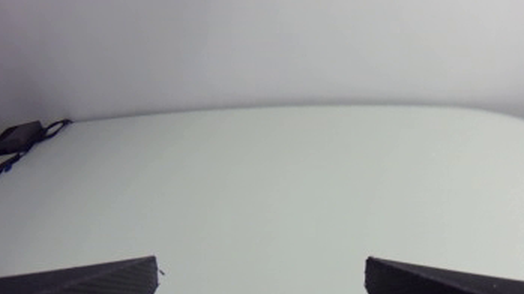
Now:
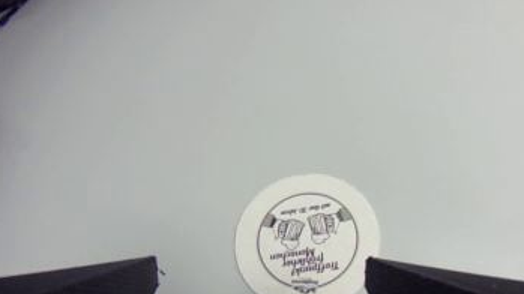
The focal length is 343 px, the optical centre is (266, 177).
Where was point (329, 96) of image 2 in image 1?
[313, 262]
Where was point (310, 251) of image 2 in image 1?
out of view
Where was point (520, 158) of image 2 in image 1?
hidden
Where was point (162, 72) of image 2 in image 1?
[183, 246]
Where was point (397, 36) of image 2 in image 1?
[356, 208]
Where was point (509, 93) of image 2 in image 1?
[441, 234]
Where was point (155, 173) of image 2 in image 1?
out of view
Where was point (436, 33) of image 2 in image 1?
[385, 199]
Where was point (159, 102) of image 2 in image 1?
[186, 271]
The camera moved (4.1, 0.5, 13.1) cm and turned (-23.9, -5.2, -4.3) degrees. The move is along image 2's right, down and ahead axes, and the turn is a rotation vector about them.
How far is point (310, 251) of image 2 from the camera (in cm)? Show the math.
In image 1: out of view, so can't triangulate
Estimated depth ≈ 23.2 cm
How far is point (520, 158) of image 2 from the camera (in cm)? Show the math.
In image 1: hidden, so can't triangulate
Estimated depth ≈ 22.6 cm
